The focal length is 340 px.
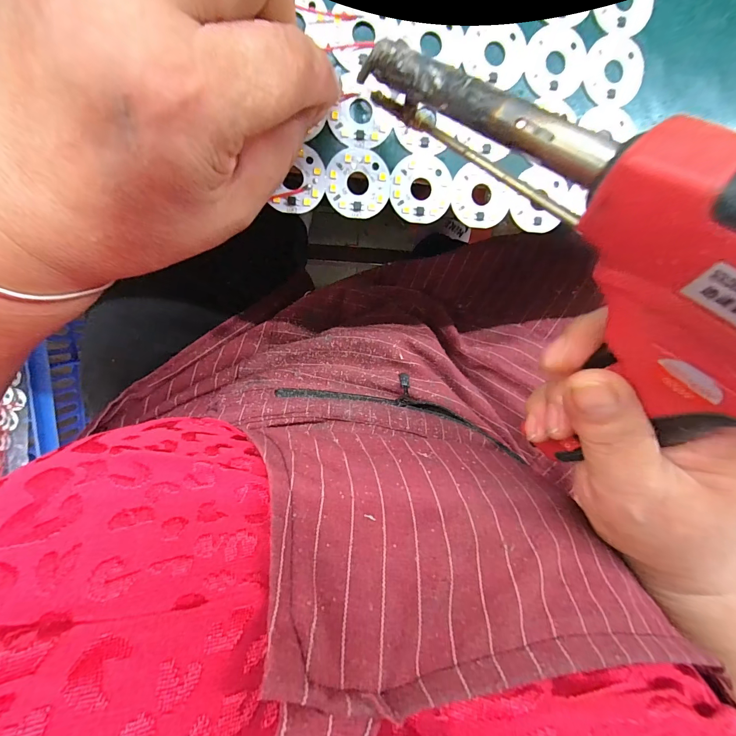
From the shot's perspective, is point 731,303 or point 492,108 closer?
point 731,303

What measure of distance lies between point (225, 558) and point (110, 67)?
13.6 centimetres

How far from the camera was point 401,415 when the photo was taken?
0.216 metres

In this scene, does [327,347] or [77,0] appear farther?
[327,347]

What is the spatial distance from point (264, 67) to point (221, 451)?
0.134 m

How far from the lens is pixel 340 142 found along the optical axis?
156 mm

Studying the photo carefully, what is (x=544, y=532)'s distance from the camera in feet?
0.464

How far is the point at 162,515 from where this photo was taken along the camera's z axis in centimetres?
11.4

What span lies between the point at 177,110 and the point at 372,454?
0.142 meters

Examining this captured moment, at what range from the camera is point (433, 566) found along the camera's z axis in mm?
119

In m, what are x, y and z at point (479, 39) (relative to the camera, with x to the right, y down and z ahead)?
(0.051, -0.152, 0.155)

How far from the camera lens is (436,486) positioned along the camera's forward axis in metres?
0.149

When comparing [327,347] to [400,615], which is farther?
[327,347]

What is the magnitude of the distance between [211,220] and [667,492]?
0.196 metres

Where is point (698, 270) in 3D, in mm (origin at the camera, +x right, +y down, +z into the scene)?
(82, -24, 83)

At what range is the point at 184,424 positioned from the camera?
156mm

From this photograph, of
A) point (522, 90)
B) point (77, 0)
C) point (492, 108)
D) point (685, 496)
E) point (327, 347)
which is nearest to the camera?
point (77, 0)

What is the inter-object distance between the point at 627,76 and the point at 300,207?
0.571ft

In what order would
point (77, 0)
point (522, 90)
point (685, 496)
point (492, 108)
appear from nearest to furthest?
point (77, 0) → point (492, 108) → point (685, 496) → point (522, 90)

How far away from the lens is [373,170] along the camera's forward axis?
0.160 metres

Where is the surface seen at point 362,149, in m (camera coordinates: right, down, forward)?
(-0.003, -0.103, 0.158)

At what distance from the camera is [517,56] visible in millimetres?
159

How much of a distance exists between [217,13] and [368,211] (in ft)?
0.279
